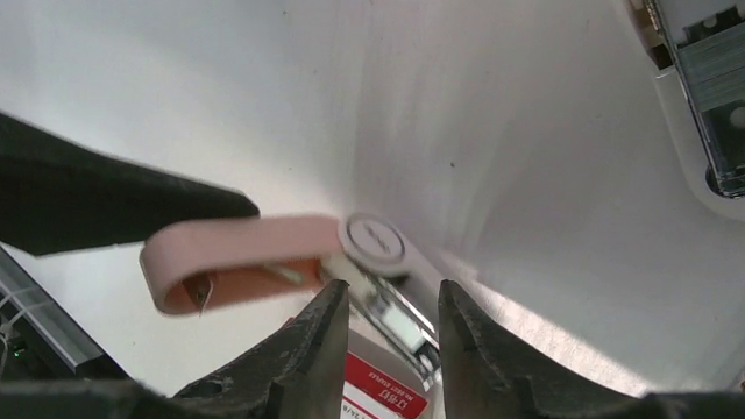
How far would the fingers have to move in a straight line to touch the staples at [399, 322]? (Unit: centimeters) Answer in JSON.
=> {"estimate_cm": 1.6}
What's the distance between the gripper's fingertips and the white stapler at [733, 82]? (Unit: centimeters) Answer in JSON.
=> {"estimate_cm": 9.7}
